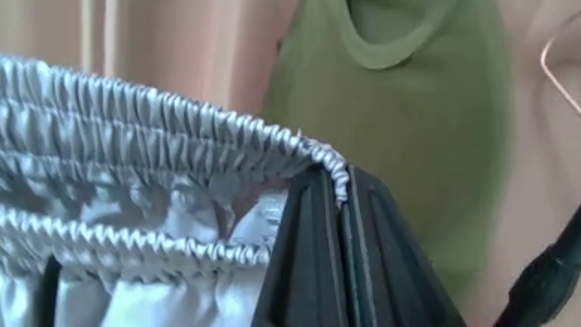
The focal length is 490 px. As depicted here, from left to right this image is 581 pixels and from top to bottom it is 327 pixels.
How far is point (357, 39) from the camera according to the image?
488mm

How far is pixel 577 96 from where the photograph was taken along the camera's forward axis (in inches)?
16.97

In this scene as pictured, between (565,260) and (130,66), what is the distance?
478 millimetres

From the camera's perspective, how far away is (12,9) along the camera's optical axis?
23.04 inches

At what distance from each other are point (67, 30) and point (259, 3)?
26.9 cm

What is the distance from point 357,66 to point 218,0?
168mm

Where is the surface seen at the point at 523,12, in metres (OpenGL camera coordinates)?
(0.201, 0.129, -0.420)

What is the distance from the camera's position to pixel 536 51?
0.43 m

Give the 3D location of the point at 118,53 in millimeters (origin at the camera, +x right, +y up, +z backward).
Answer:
(-193, 123, -559)

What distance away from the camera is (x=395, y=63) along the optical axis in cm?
47.7

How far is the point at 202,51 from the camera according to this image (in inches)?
22.36

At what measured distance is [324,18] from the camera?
495 mm

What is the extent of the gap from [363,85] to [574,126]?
20.1 cm

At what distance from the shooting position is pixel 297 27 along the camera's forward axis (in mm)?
512

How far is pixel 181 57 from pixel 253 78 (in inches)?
3.44

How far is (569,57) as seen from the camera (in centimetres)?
42.0

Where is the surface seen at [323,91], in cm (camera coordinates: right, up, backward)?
(3.6, 7.6, -52.7)
